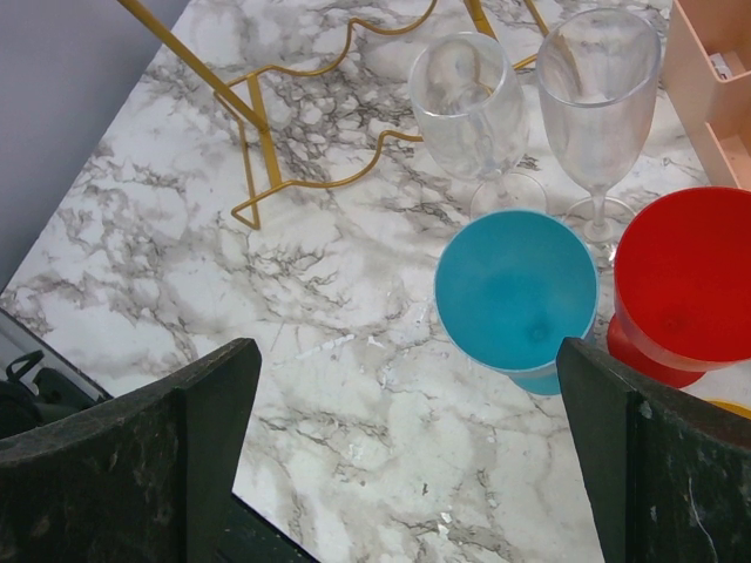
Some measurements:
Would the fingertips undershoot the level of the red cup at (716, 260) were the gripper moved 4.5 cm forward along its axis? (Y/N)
Y
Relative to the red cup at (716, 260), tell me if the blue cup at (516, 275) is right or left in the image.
Left
